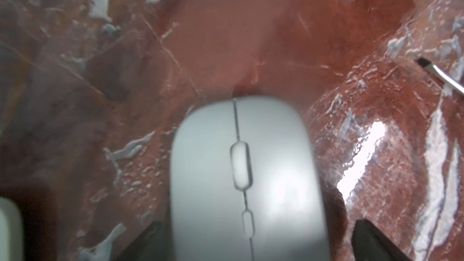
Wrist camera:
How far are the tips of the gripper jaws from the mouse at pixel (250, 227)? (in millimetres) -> 15 millimetres
